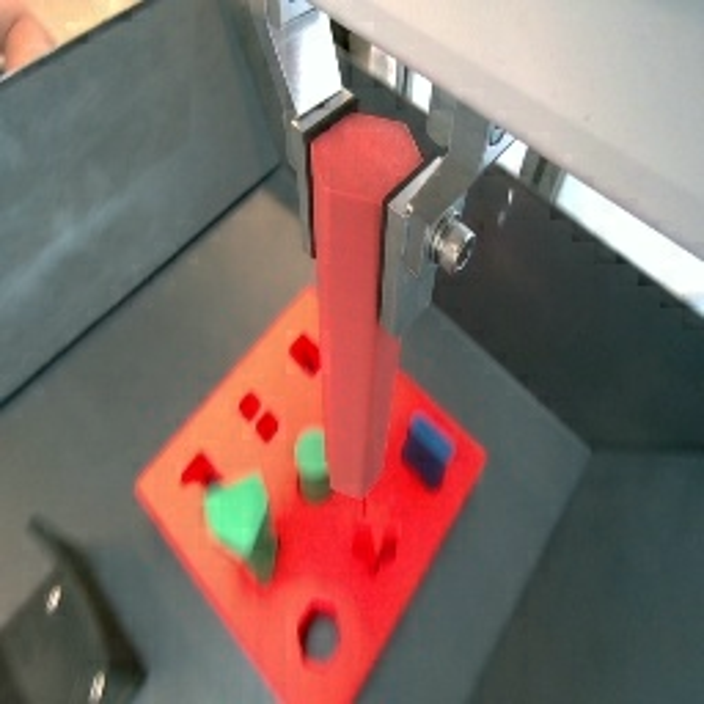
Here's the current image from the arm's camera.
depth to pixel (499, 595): 395 mm
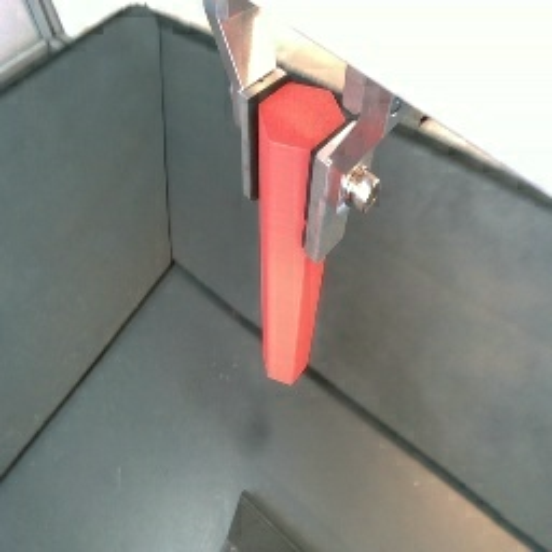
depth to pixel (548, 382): 282 mm
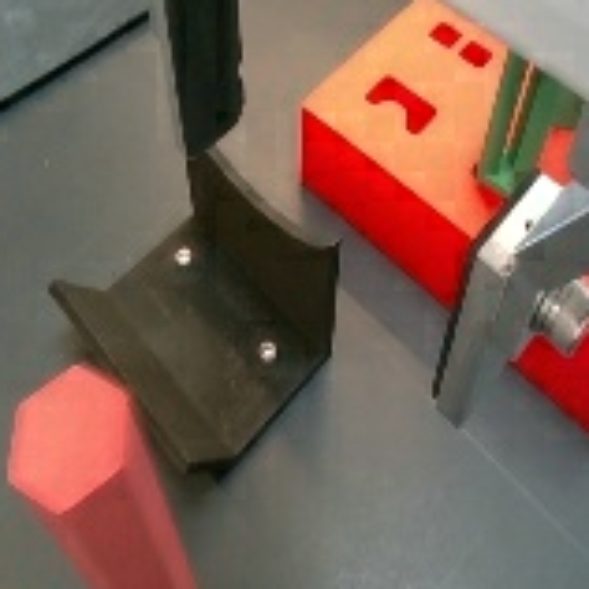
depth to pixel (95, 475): 143 mm
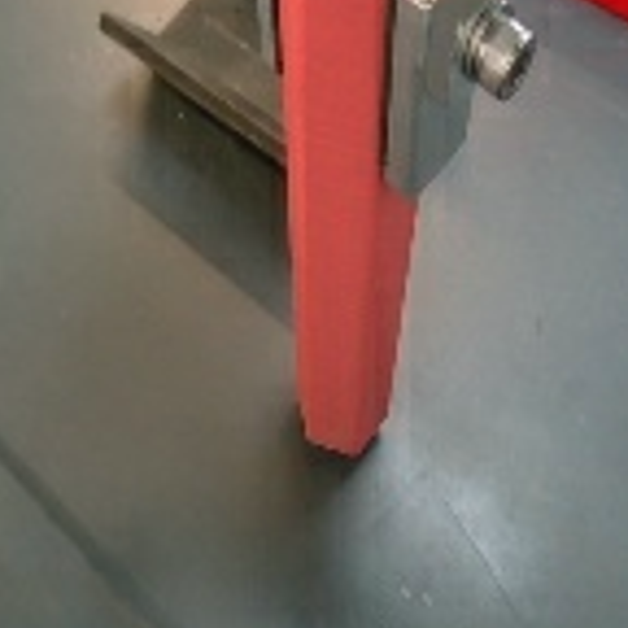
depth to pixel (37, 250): 277 mm
